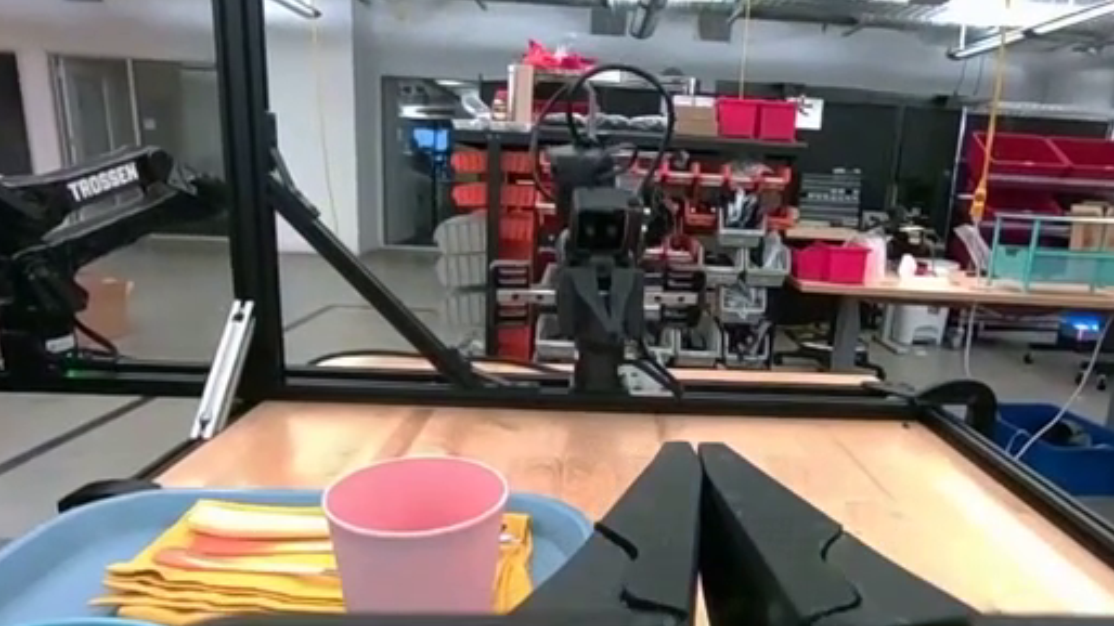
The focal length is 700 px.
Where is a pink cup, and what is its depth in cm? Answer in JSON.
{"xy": [415, 507], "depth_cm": 33.8}
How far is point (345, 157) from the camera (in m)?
4.996
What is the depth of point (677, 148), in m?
2.192
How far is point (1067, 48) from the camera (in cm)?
463.0
